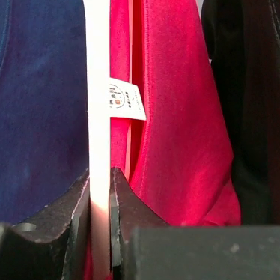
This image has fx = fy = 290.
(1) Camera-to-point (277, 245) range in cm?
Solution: Approx. 3 centimetres
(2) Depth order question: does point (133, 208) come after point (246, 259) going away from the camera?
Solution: Yes
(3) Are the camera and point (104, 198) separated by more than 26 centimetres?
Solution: No
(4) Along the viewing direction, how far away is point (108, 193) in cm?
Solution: Approx. 11 centimetres
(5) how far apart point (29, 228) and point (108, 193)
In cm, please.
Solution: Approx. 4 centimetres
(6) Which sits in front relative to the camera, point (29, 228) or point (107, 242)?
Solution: Point (29, 228)
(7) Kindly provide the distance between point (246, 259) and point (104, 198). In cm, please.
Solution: Approx. 8 centimetres
